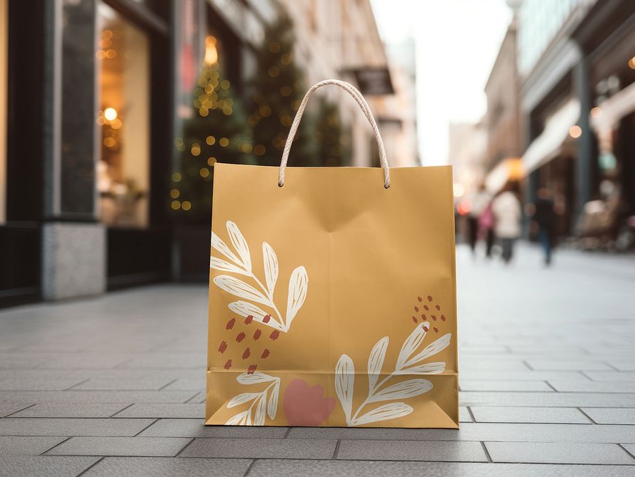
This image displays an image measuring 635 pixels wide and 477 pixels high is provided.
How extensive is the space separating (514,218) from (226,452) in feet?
45.1

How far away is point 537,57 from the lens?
96.5 feet

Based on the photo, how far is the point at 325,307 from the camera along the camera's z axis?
8.02 feet

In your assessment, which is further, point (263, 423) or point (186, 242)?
point (186, 242)

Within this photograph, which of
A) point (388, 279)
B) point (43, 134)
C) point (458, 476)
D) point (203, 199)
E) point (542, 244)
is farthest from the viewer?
point (542, 244)

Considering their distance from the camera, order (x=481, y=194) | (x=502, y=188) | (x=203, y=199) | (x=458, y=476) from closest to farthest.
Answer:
(x=458, y=476) < (x=203, y=199) < (x=481, y=194) < (x=502, y=188)

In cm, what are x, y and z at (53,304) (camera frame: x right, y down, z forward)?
(-271, 68, 689)

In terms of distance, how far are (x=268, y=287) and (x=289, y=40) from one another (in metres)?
10.5

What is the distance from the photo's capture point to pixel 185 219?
9.42 metres

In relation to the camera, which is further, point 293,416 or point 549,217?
point 549,217

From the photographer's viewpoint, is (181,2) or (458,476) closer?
(458,476)

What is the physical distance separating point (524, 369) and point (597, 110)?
19880 mm

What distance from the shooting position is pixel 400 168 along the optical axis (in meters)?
2.37

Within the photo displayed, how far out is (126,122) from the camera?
30.7 feet

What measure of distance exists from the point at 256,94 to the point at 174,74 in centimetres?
213

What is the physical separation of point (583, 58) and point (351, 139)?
8255mm

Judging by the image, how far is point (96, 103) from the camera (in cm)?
767

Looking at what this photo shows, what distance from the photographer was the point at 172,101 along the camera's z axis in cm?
994

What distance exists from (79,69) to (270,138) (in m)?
4.60

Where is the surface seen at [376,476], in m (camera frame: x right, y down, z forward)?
(0.18, 0.72, 2.00)

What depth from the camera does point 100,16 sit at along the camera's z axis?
8.29 meters

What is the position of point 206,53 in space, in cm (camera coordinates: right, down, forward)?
(-192, -317, 1148)

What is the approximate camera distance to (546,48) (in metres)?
27.0
